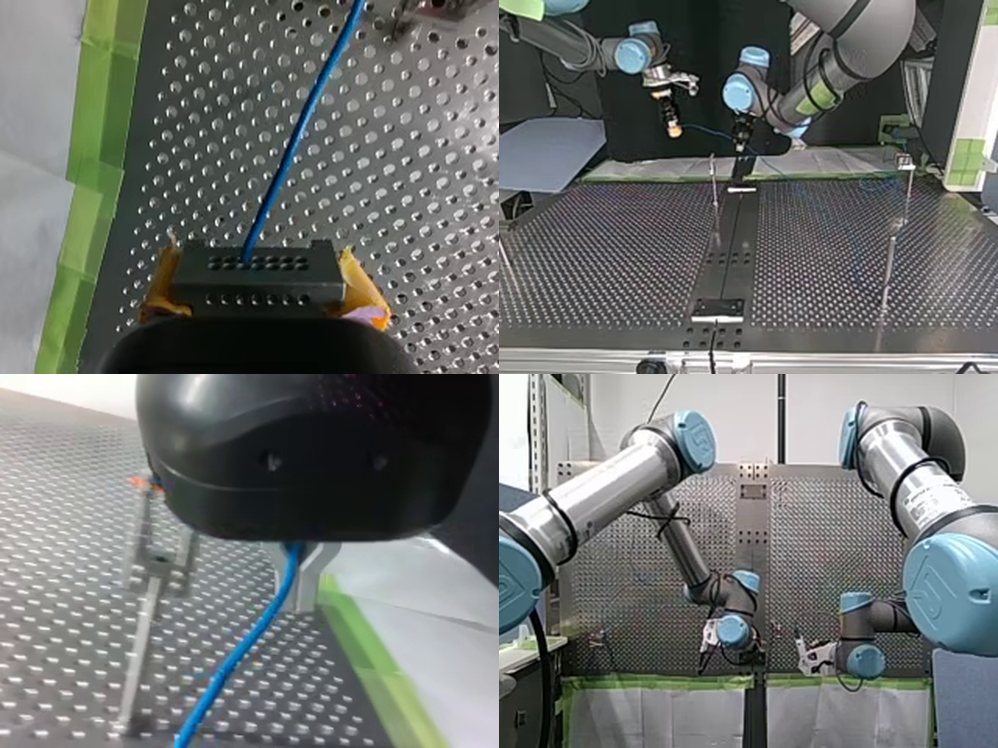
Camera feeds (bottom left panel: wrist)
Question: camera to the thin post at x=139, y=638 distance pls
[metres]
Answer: 0.258 m

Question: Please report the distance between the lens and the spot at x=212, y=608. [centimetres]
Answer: 42.5 cm

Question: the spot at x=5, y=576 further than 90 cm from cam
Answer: no

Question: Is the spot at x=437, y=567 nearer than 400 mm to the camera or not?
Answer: no

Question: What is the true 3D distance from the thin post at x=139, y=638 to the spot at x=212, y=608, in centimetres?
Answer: 16.8 cm

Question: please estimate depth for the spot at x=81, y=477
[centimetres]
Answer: 57.3 cm

